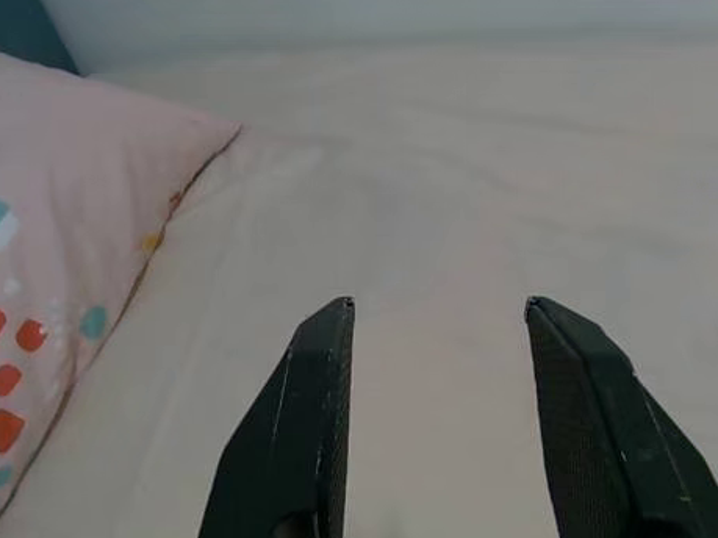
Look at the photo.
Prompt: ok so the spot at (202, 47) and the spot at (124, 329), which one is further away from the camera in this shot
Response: The spot at (202, 47) is the more distant one.

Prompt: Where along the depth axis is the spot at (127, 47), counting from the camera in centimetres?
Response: Roughly 92.8 centimetres.

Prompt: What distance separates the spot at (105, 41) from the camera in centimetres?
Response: About 93.0 centimetres.

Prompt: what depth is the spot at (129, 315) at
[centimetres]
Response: About 56.8 centimetres.

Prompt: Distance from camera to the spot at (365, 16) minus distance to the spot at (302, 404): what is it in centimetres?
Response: The gap is 75.1 centimetres.

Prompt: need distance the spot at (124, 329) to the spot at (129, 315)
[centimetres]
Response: That's roughly 1.6 centimetres.

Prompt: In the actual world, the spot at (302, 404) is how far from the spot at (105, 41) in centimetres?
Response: Estimated: 99.1 centimetres.

